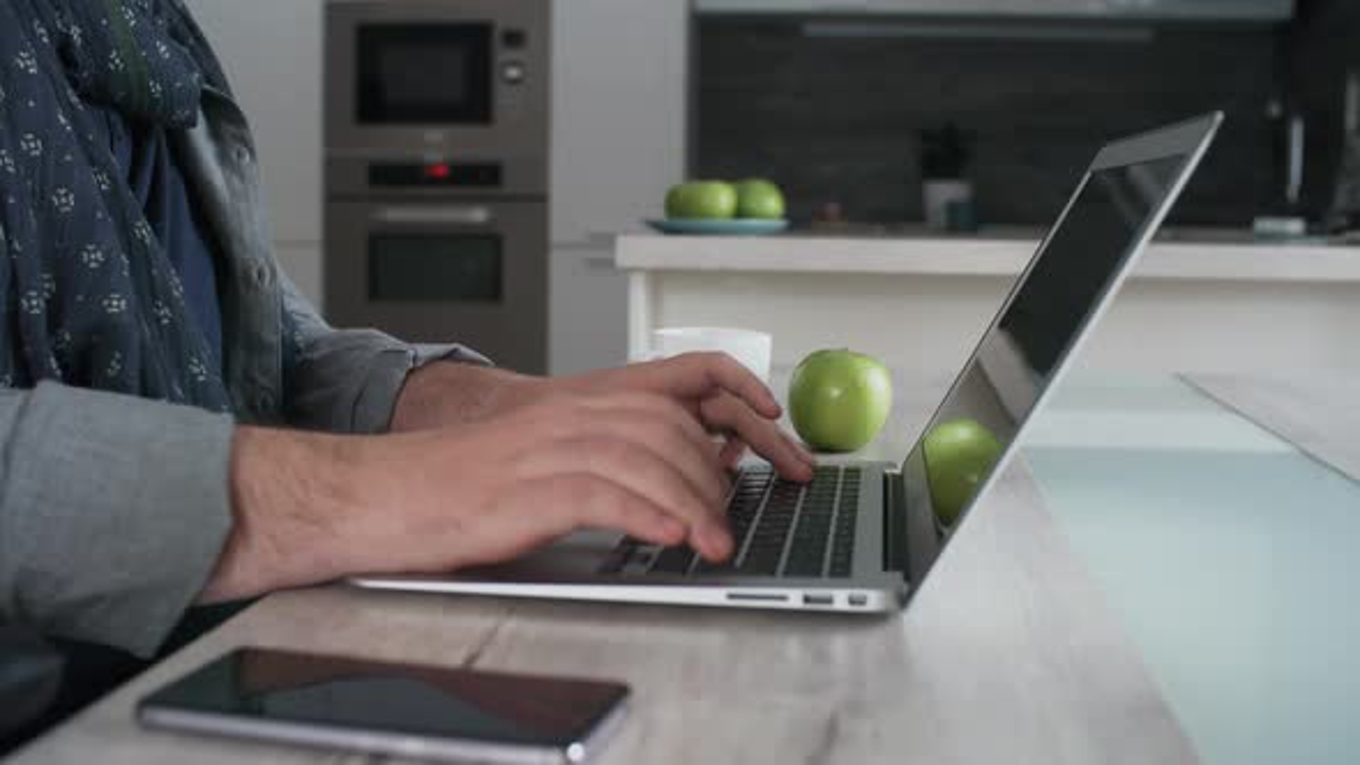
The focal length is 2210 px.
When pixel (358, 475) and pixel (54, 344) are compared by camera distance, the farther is pixel (54, 344).
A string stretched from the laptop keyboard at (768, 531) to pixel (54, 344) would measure 408 mm.
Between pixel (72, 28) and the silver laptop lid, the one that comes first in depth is the silver laptop lid.
